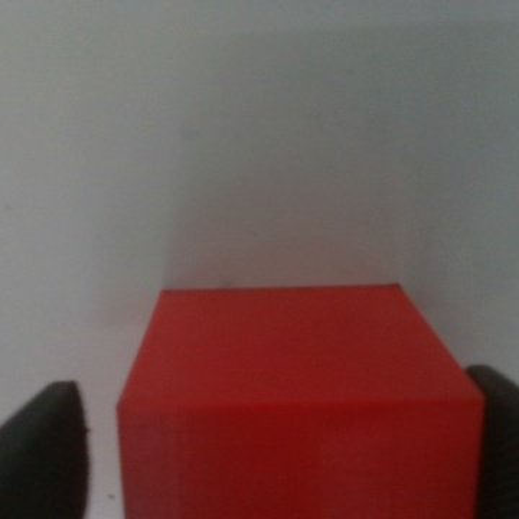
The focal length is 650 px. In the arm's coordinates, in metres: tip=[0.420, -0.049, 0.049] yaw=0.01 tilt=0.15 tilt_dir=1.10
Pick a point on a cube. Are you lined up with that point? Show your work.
Cube: pixel (297, 397)
Going straight down, the gripper lands at: (275, 429)
Error right in the picture: about 0.001 m
Error up in the picture: about 0.017 m
Picture right, in the arm's axes = (cos(yaw), sin(yaw)) = (cos(0.01), sin(0.01)) = (1.000, 0.010)
Picture up, in the arm's axes = (-sin(yaw), cos(yaw)) = (-0.010, 1.000)
Move = error right * picture right + error up * picture up = 0.001 * (1.000, 0.010) + 0.017 * (-0.010, 1.000) = (0.001, 0.017) m
New position = tip + move = (0.420, -0.049) + (0.001, 0.017) = (0.421, -0.032) m
Distance to move = sqrt(0.001^2 + 0.017^2) = 0.017 m
Lined up (within 0.02 m)? 0.017 < 0.02, so yes
